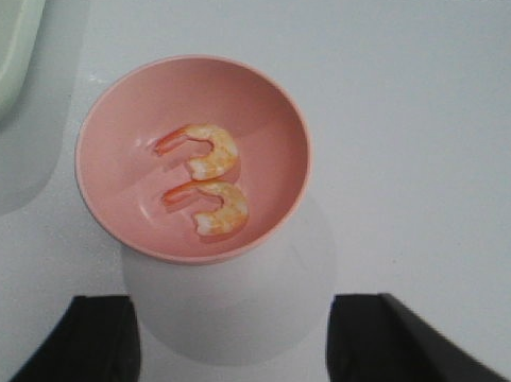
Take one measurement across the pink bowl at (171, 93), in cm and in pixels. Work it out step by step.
Physical size ≈ 13.3 cm
Edges: (75, 160), (309, 160)
Size in pixels = 309 - 75 = 234 px
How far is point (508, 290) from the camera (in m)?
0.33
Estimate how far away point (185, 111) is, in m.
0.35
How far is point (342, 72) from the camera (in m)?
0.40
